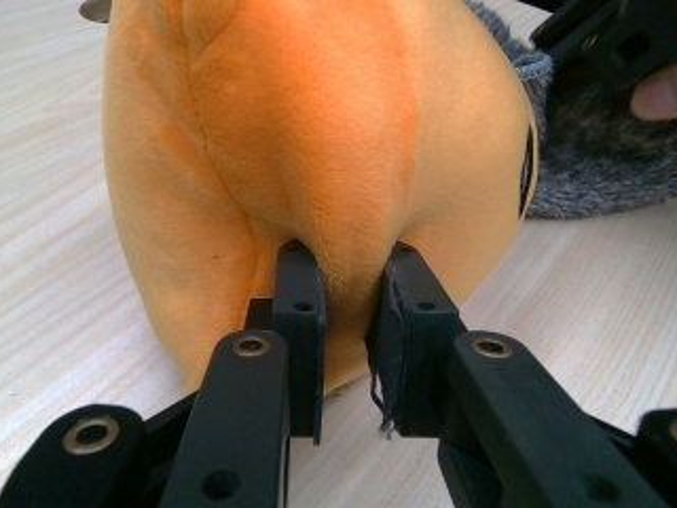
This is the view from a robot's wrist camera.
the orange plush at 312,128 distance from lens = 9.5 centimeters
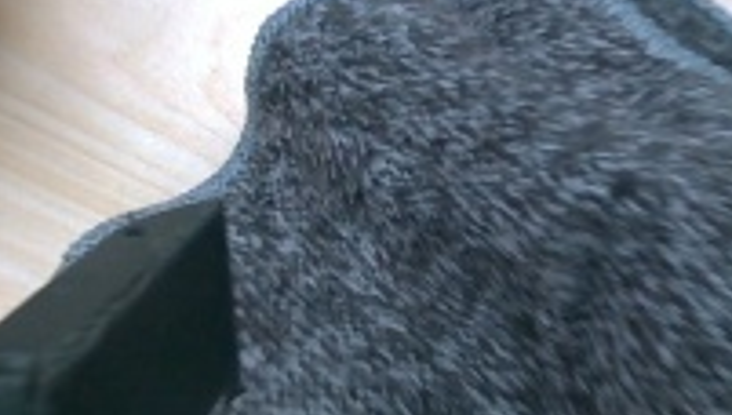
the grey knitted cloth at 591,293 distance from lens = 12.1 centimeters
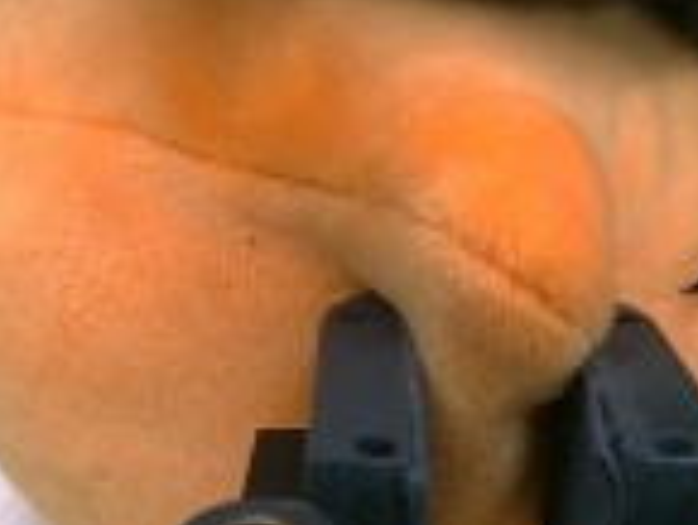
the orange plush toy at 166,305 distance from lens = 10.8 centimeters
